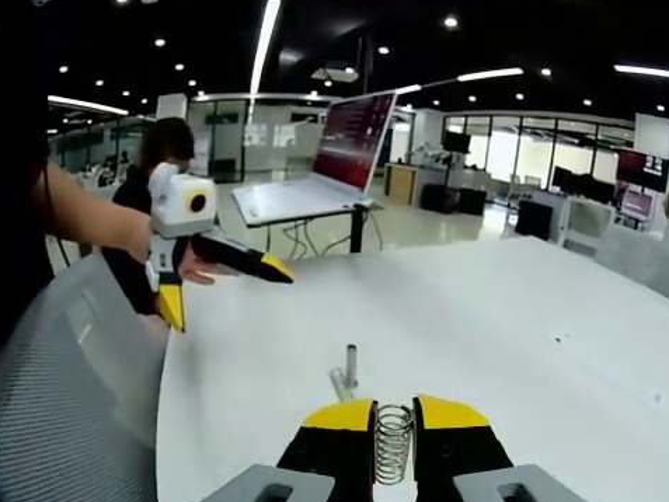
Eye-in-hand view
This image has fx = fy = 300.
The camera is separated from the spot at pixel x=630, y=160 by 5.8 feet.
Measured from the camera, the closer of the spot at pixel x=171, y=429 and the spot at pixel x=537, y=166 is the spot at pixel x=171, y=429.
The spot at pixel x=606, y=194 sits 10.4 feet from the camera.
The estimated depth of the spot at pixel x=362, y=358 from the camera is 1.2 feet.
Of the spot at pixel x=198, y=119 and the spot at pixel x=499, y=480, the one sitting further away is the spot at pixel x=198, y=119.
